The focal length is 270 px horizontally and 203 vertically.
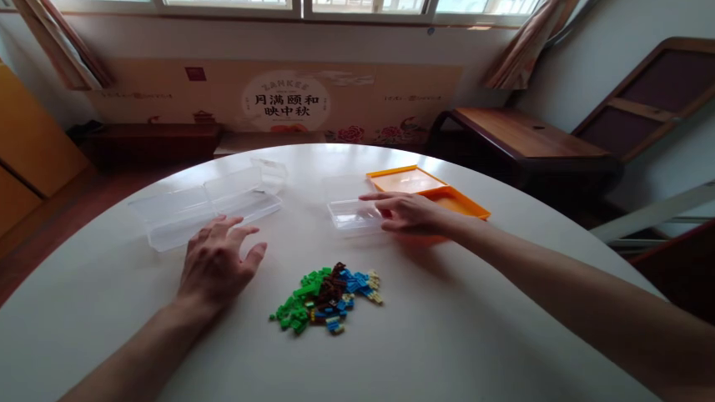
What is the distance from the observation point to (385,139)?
215.0cm

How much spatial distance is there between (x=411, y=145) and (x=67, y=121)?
242.4 centimetres

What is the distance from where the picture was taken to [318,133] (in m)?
1.915

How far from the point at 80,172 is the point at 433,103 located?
2294mm

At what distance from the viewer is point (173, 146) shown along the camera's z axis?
1577 mm

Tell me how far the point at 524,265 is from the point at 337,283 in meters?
0.202

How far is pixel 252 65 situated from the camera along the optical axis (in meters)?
1.429

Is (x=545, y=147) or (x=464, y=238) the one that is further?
(x=545, y=147)

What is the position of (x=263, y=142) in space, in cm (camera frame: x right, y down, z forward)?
(-68.8, -57.1, 182.7)

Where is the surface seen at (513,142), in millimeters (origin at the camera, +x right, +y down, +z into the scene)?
(750, -391, 1368)

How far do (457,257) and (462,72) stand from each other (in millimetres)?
1913

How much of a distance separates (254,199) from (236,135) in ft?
5.342

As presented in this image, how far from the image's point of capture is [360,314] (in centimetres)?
32.8

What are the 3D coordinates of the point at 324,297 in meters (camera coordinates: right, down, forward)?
(-0.040, 0.148, 0.330)

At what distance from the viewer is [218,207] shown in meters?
0.417

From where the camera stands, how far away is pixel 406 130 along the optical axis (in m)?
2.121

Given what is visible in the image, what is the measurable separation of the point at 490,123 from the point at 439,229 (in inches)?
60.86

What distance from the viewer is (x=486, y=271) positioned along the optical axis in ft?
1.265

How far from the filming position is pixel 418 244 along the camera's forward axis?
15.97 inches
